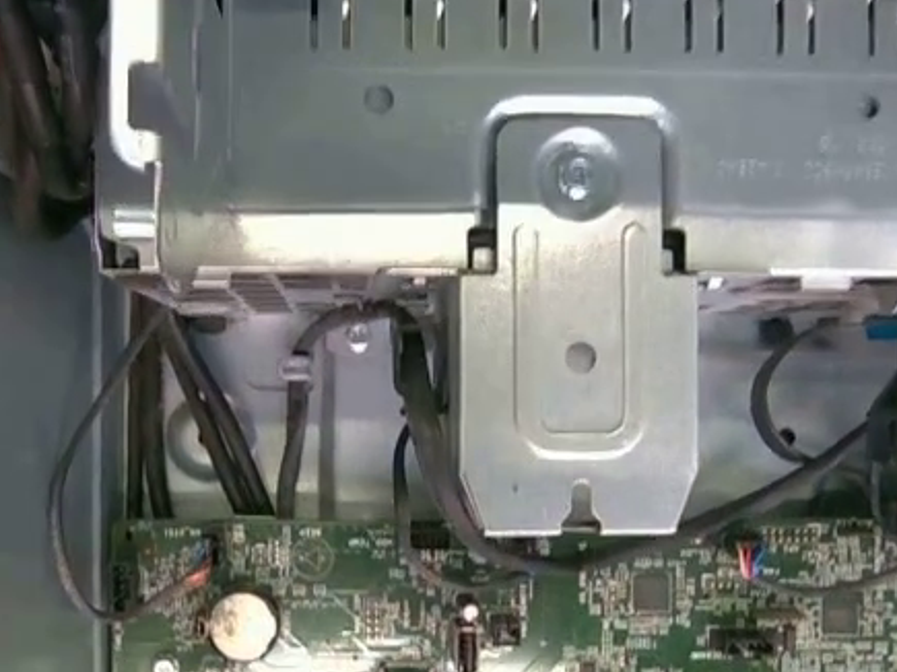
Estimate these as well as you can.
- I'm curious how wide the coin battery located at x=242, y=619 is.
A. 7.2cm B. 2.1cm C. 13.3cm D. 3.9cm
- B
